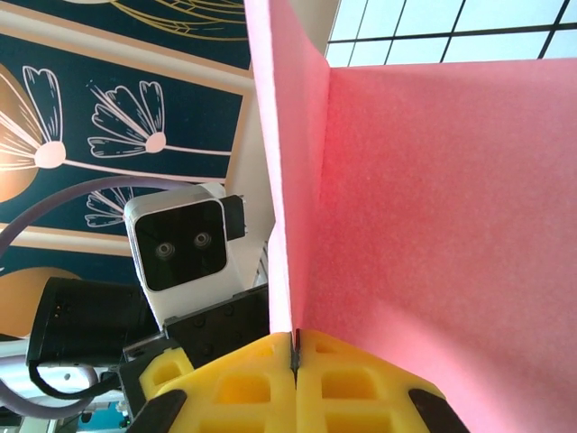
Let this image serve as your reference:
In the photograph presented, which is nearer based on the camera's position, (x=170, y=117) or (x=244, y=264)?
(x=170, y=117)

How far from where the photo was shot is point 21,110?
0.556m

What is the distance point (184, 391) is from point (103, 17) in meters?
0.645

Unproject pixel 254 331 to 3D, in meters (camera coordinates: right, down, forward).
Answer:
(-0.018, 0.060, 0.193)

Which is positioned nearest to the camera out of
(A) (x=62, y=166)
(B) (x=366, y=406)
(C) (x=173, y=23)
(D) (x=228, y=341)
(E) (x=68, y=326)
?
(B) (x=366, y=406)

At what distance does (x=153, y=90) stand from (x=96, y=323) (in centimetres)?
48.2

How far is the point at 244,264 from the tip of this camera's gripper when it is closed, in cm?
69.3

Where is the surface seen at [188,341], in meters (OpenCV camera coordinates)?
(-0.049, 0.060, 0.176)

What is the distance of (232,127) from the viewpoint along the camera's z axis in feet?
2.138

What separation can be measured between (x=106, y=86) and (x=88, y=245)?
288 millimetres

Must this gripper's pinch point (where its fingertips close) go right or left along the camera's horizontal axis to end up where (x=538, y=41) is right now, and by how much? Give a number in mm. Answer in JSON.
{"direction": "right", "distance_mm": 165}

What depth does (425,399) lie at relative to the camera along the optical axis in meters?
0.059

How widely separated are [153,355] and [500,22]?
323mm

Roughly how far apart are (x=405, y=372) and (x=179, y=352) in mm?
114

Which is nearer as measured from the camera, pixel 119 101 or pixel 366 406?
pixel 366 406

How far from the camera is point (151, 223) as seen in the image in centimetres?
16.1

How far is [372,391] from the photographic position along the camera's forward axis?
2.69 inches

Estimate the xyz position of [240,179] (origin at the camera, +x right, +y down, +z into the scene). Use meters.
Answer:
(-0.093, -0.080, 0.694)

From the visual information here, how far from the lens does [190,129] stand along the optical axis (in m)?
0.636

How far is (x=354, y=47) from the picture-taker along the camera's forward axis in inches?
19.27

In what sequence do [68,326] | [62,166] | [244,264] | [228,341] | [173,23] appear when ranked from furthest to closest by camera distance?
1. [244,264]
2. [62,166]
3. [173,23]
4. [68,326]
5. [228,341]

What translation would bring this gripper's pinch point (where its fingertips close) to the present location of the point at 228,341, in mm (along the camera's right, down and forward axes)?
(-33, 29, 93)

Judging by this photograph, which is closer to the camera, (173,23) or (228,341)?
(228,341)

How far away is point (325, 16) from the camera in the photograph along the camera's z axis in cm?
59.7

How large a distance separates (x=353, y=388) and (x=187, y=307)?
0.133 metres

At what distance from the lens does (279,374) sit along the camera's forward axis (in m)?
0.068

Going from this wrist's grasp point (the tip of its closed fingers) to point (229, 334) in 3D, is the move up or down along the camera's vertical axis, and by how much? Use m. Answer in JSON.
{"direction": "down", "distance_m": 0.025}
